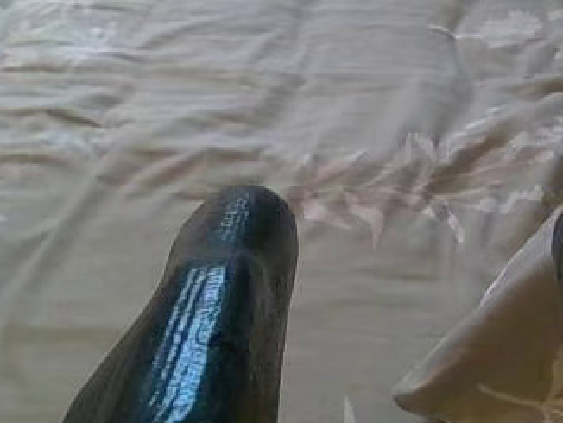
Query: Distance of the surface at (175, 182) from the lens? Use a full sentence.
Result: The camera sees the surface at (175, 182) at a depth of 525 millimeters.
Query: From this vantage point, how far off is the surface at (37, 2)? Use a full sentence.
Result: Along the camera's viewing axis, the surface at (37, 2) is 711 millimeters out.
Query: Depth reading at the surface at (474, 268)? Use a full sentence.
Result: The surface at (474, 268) is at a depth of 444 millimeters.
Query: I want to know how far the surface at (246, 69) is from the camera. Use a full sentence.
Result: Looking through the camera, the surface at (246, 69) is about 608 millimeters away.
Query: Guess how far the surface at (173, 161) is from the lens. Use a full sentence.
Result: From where the picture was taken, the surface at (173, 161) is about 539 millimeters away.
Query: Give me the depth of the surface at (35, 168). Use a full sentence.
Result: The depth of the surface at (35, 168) is 552 millimeters.
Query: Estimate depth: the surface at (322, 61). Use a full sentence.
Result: Along the camera's viewing axis, the surface at (322, 61) is 606 millimeters out.
